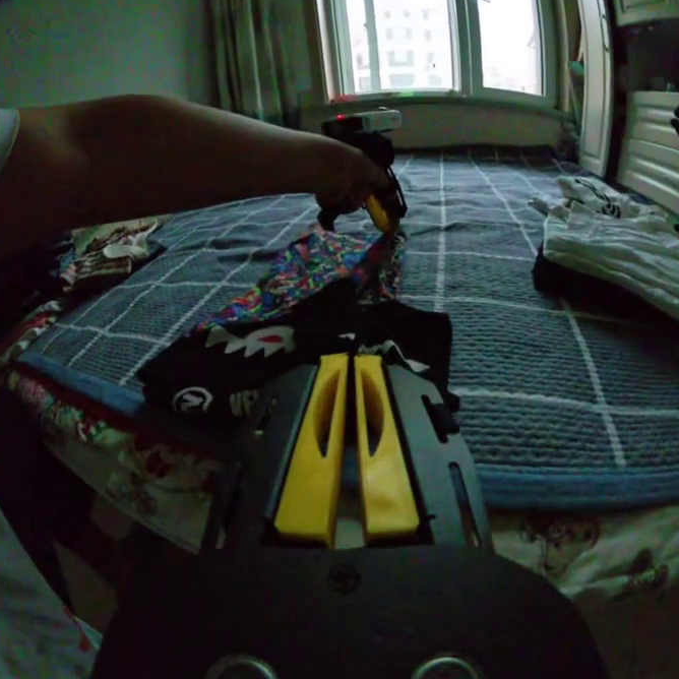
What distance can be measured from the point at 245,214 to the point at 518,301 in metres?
0.798

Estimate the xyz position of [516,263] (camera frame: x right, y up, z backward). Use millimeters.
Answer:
(292, 132, -411)

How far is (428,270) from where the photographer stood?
1.392ft

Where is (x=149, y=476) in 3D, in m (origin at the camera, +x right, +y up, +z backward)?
(-0.185, -0.125, -0.221)

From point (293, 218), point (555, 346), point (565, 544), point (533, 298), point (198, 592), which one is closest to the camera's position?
point (198, 592)

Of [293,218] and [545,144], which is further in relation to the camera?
[545,144]

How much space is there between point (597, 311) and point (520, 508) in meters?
0.313

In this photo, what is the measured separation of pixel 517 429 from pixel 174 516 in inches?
11.99

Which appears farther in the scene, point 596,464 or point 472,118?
point 472,118

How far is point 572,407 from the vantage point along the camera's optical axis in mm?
203

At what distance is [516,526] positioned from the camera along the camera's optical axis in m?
0.149

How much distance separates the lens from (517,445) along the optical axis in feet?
0.615

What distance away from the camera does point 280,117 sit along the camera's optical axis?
1554mm

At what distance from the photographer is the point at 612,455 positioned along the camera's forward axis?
0.512 ft

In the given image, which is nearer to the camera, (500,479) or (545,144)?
(500,479)

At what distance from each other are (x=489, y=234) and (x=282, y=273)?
41.4 centimetres

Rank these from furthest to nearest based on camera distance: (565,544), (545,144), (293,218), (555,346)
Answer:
1. (545,144)
2. (293,218)
3. (555,346)
4. (565,544)

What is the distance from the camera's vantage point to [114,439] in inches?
9.75

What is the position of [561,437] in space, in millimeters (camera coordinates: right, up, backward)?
(184, -79, -183)

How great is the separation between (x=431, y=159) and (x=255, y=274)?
4.811ft

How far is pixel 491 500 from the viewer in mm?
160

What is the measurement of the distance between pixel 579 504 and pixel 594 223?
0.481 metres

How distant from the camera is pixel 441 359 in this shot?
0.882ft
